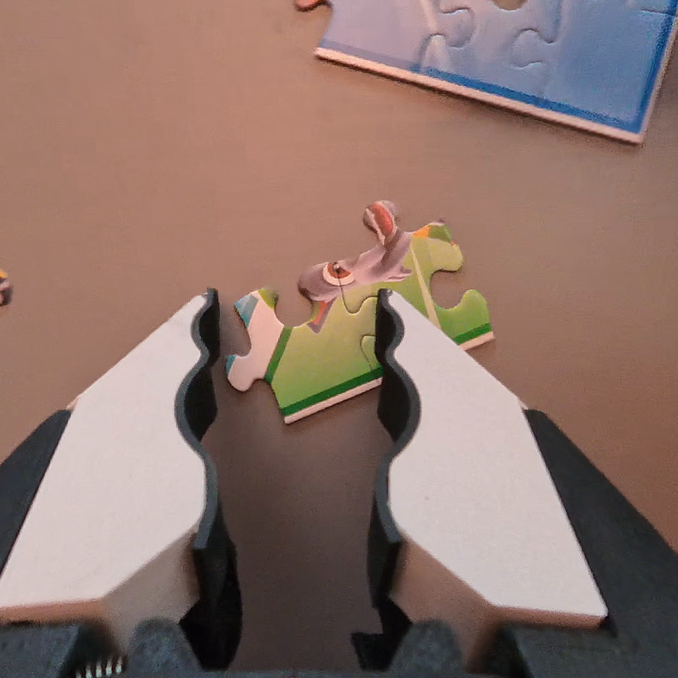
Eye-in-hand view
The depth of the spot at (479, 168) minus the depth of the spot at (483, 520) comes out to 8.6 cm.
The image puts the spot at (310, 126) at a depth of 15.8 cm.
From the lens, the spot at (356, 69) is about 15.9 cm away.
